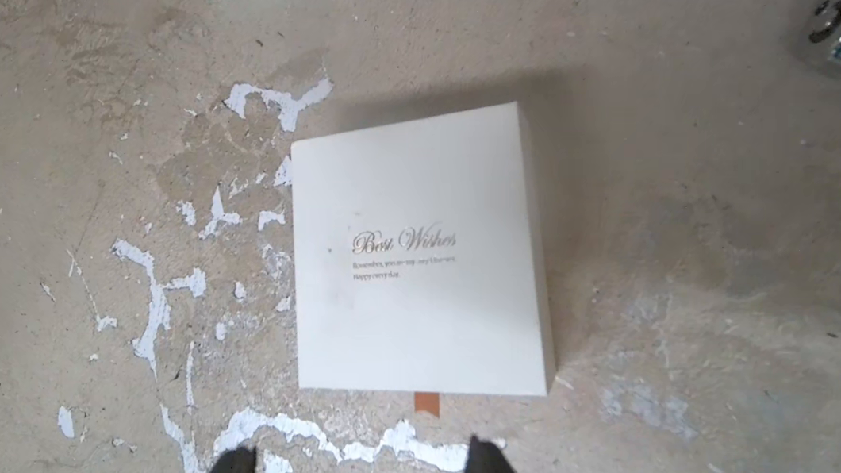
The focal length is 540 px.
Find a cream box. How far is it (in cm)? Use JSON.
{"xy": [417, 240], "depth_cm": 19.4}
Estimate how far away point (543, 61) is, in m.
0.22
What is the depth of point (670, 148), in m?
0.20
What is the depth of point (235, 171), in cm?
27.7
